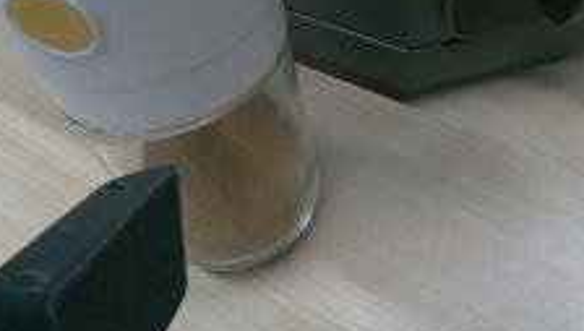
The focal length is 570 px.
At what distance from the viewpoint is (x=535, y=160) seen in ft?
0.575

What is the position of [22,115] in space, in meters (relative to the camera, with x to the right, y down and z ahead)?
(-0.105, -0.020, 0.239)

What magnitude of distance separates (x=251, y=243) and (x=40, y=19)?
0.082m

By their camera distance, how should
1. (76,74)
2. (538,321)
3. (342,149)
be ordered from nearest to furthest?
(76,74)
(538,321)
(342,149)

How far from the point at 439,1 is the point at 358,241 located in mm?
75

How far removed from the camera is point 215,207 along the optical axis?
14.5 centimetres

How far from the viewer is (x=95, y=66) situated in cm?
10.8

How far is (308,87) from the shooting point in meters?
0.211

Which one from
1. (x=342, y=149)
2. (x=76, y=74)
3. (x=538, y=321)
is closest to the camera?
(x=76, y=74)

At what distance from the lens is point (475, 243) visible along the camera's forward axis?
0.534 ft

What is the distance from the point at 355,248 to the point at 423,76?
6.1 centimetres

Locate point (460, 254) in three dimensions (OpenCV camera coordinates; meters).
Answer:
(0.050, 0.026, 0.162)

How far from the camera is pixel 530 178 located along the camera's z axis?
17.2cm

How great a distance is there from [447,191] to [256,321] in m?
0.070

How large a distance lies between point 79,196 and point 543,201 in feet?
0.513

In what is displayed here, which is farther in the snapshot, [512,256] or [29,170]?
[29,170]

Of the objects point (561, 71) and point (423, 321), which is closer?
point (423, 321)

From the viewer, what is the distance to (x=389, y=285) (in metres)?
0.160

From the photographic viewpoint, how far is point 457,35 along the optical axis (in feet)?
0.549

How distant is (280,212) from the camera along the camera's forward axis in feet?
0.516

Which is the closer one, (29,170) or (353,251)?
(353,251)

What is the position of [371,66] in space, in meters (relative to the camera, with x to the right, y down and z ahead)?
(0.027, -0.033, 0.188)

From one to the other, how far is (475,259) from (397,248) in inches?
0.91
